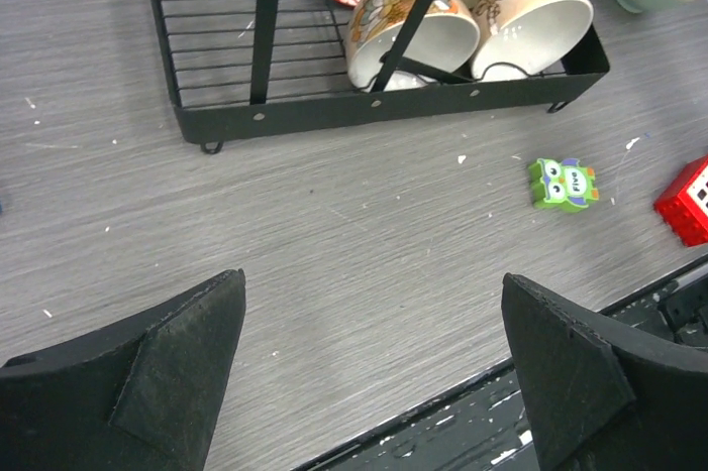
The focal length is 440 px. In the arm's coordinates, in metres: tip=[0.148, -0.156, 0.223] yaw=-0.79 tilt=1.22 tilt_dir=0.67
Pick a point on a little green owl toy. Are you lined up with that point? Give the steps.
Little green owl toy: at (566, 191)
Where the gripper would land if lowered straight down: (295, 338)
Gap right in the picture ~ 0.259 m
Gap up in the picture ~ 0.150 m
Picture right, in the arm's axes = (cos(yaw), sin(yaw)) = (cos(-0.79), sin(-0.79)) = (0.704, -0.710)
Picture up, in the arm's axes = (-sin(yaw), cos(yaw)) = (0.710, 0.704)
Move = gap right * picture right + gap up * picture up = 0.259 * (0.704, -0.710) + 0.150 * (0.710, 0.704) = (0.289, -0.078) m
Target = tip + move = (0.148, -0.156) + (0.289, -0.078) = (0.437, -0.234) m
Length of the move = sqrt(0.289**2 + (-0.078)**2) = 0.299 m
Lined up (within 0.02 m)? 0.299 >= 0.02, so no
